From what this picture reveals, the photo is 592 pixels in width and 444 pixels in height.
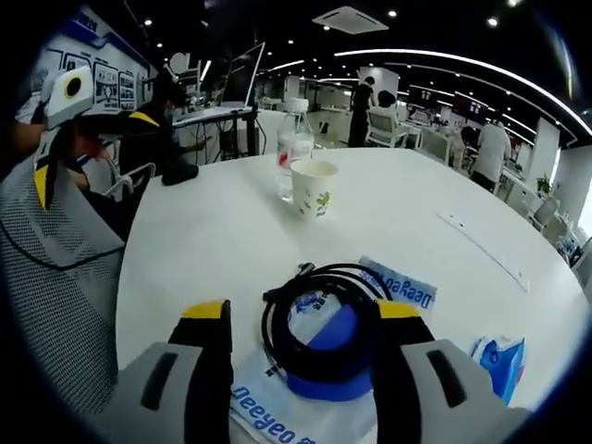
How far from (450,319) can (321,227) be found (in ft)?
0.744

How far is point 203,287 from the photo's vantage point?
187 mm

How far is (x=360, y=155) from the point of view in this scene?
25.85 inches

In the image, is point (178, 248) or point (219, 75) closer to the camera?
point (178, 248)

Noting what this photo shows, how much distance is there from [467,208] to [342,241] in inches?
17.18

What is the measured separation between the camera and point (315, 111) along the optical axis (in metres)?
4.849

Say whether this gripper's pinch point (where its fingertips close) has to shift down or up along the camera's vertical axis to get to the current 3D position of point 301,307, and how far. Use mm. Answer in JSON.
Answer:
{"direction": "down", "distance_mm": 31}

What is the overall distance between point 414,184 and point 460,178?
41.1 centimetres

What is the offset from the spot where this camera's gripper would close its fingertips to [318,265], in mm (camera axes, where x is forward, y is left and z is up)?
(102, -11, 0)

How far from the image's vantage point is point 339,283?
0.189 meters

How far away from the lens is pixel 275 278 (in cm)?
20.9

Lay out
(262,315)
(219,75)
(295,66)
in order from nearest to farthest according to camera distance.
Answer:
(262,315)
(219,75)
(295,66)

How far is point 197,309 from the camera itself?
88 millimetres

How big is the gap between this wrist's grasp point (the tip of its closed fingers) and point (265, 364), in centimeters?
7.3

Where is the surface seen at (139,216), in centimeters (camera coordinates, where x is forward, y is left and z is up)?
(27.9, 30.4, 0.4)

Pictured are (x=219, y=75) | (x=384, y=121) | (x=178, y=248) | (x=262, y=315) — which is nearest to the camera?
(x=262, y=315)

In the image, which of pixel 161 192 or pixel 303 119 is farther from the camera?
pixel 161 192

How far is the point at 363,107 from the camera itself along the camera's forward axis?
294.8 centimetres

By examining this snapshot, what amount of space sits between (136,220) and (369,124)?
10.180ft

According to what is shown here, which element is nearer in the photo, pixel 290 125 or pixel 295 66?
pixel 290 125

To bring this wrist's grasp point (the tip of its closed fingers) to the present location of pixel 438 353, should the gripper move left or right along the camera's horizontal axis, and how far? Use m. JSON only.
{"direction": "right", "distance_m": 0.040}

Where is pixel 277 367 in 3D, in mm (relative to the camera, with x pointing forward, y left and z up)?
(122, 18, -118)

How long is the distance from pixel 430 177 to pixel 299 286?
2.080 feet

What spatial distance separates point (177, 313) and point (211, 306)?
109 millimetres

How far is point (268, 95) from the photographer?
483.1cm

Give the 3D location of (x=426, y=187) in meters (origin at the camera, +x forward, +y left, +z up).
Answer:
(0.481, -0.370, 0.092)

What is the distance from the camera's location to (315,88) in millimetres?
4716
